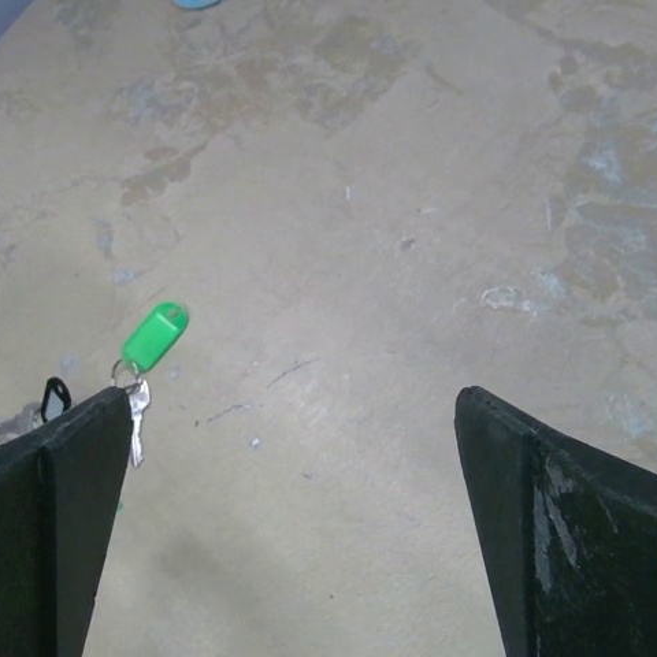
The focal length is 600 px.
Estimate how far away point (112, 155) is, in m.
0.442
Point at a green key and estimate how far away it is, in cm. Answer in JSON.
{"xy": [162, 327], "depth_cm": 36.1}
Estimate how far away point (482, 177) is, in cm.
32.7
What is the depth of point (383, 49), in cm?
38.2
